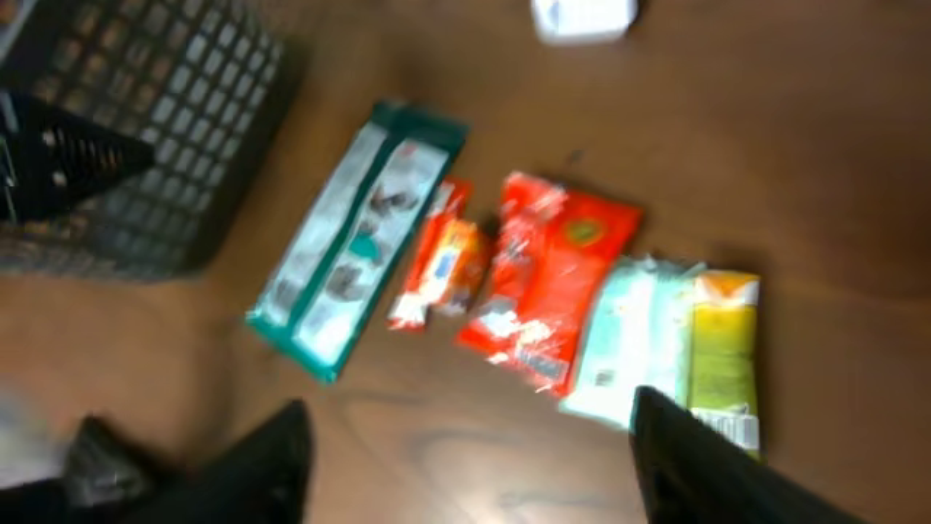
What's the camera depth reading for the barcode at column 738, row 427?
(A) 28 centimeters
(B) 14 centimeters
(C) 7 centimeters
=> A
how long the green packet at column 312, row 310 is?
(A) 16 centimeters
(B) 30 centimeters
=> B
